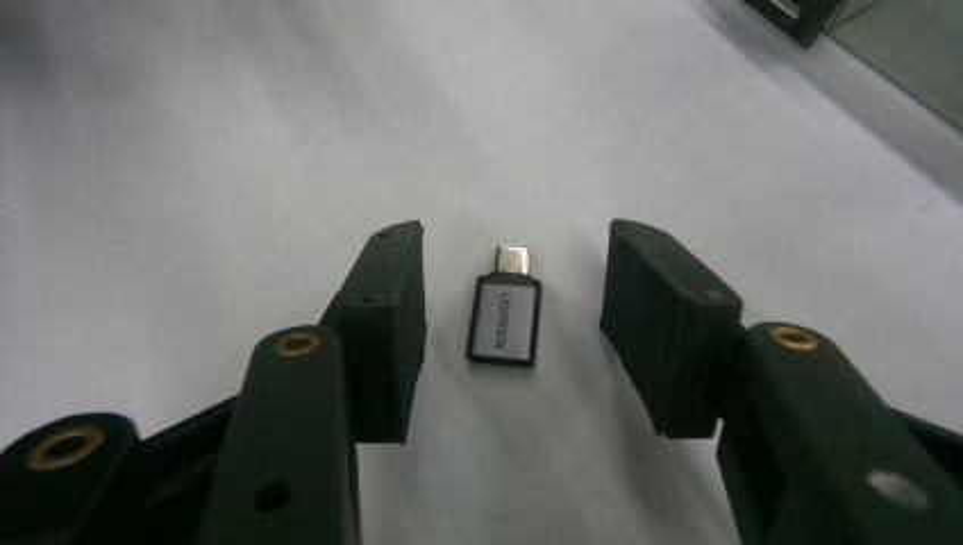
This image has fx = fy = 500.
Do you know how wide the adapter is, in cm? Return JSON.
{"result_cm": 1.3}
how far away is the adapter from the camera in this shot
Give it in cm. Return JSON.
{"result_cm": 10.2}
